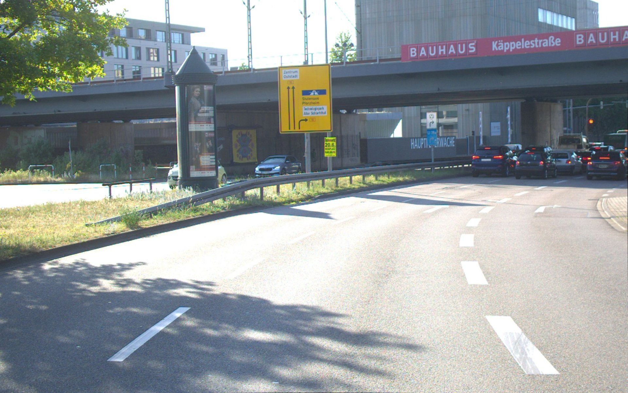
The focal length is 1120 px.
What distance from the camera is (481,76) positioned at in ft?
220

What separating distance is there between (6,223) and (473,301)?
1485 cm

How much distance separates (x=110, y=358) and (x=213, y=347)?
0.98 metres

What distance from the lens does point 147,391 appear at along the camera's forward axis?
7.71 meters

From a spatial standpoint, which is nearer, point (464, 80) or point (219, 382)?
point (219, 382)

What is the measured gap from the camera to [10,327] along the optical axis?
34.6ft

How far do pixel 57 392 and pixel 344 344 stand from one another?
310 cm

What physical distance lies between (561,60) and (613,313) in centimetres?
5140

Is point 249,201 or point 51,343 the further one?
point 249,201

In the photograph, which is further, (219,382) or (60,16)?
(60,16)

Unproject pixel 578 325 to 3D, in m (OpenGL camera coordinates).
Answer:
(2.73, -1.34, -11.46)

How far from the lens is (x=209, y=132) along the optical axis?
41.8 m

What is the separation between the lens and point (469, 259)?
1819 cm

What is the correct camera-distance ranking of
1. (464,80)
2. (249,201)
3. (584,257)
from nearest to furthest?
1. (584,257)
2. (249,201)
3. (464,80)

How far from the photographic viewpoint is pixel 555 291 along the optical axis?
14152 mm

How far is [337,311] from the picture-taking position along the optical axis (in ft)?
39.5

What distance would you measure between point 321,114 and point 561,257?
32.0 m

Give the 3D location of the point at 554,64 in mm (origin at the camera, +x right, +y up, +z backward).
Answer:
(13402, 7013, -61879)

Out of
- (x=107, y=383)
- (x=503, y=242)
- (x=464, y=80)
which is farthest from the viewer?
(x=464, y=80)

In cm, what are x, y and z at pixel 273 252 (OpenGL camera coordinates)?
(-66, -102, -1925)

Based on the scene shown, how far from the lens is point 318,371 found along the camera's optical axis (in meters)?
8.63

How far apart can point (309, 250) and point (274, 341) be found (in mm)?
9781

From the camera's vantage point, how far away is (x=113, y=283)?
14.4 meters
